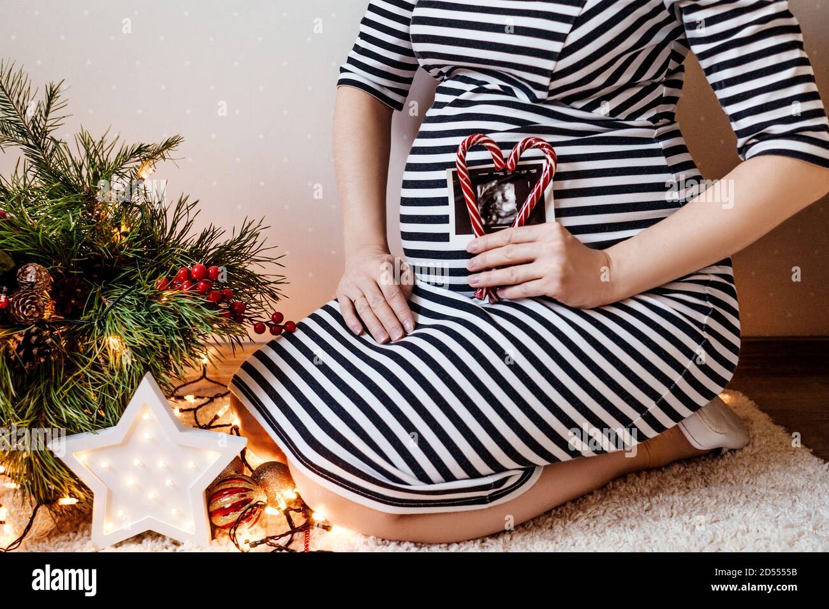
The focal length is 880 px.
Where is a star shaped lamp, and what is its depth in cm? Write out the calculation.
Location: (148, 471)
Edges: (74, 471), (223, 468)
Apparent size = √((223 - 74)² + (471 - 468)²) = 149 px
Actual size ≈ 13.9 cm
Depth = focal length · actual size / apparent size = 880 · 13.9 / 149 = 82.1 cm
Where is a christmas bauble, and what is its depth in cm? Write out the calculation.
Location: (235, 502)
Edges: (210, 516), (261, 489)
Apparent size = √((261 - 210)² + (516 - 489)²) = 58 px
Actual size ≈ 5.6 cm
Depth = focal length · actual size / apparent size = 880 · 5.6 / 58 = 85.0 cm
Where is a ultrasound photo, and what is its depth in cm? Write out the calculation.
Location: (497, 197)
Edges: (453, 211), (539, 176)
Apparent size = √((539 - 453)² + (211 - 176)²) = 93 px
Actual size ≈ 9.1 cm
Depth = focal length · actual size / apparent size = 880 · 9.1 / 93 = 86.1 cm
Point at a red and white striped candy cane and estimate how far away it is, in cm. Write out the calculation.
Location: (508, 168)
Edges: (477, 297), (521, 140)
Apparent size = √((521 - 477)² + (297 - 140)²) = 163 px
Actual size ≈ 15.8 cm
Depth = focal length · actual size / apparent size = 880 · 15.8 / 163 = 85.3 cm
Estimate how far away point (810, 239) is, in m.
1.187
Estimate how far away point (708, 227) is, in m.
0.820
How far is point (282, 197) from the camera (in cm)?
115.3
